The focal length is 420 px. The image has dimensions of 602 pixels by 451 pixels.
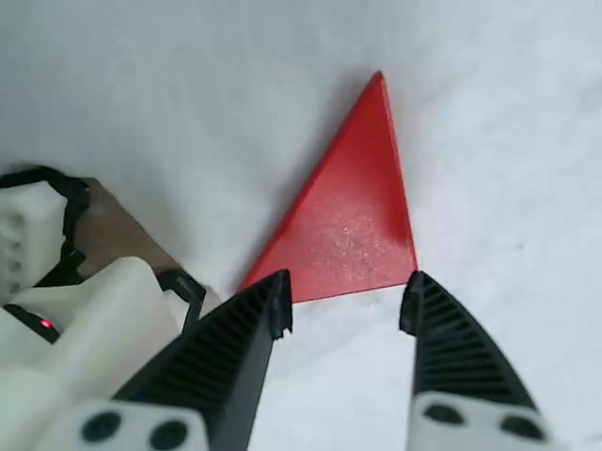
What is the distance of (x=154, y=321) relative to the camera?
128 millimetres

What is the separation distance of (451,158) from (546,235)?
0.044m

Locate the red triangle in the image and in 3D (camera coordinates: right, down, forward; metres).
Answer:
(343, 216), at (0.011, -0.003, 0.137)

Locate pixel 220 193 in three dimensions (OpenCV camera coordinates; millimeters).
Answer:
(-30, -11, 140)

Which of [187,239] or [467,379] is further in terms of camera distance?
[187,239]

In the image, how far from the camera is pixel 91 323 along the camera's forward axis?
0.351ft

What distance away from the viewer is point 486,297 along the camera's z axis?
0.154 meters

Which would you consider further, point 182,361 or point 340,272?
point 340,272

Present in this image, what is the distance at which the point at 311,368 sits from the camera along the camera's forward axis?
17.0 centimetres

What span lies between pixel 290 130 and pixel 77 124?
0.216 feet

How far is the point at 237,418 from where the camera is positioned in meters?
0.089

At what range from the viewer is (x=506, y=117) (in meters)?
0.128

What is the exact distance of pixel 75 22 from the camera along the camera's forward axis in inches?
4.73

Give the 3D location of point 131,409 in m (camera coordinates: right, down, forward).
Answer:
(-0.032, 0.033, 0.077)

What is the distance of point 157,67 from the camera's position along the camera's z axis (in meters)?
0.125

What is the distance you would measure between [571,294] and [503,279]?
0.026 metres

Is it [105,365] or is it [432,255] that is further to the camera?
[432,255]

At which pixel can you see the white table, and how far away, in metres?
(499, 141), 0.131 metres

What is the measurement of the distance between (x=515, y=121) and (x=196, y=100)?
3.80 inches
